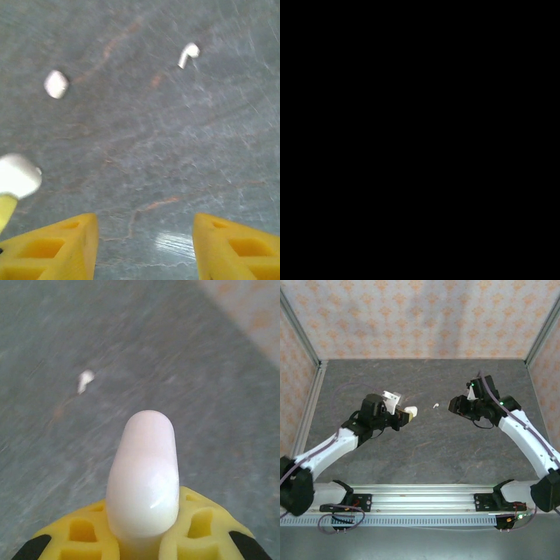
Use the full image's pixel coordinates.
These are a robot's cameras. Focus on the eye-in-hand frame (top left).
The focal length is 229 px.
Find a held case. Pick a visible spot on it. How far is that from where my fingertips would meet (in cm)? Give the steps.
Where the fingertips would meet: at (145, 223), depth ≈ 9.3 cm
Held case: at (2, 175), depth ≈ 19.1 cm
Ahead = object depth − fingertip depth = 19.1 − 9.3 = 9.8 cm
Right of the fingertips ≈ -12.1 cm
Down from the fingertips ≈ -0.4 cm
Total distance = √(ahead² + right² + down²) = √(9.8² + (-12.1)² + (-0.4)²) = 15.6 cm
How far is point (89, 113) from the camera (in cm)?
40.2
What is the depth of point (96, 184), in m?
0.390
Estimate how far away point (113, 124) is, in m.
0.370
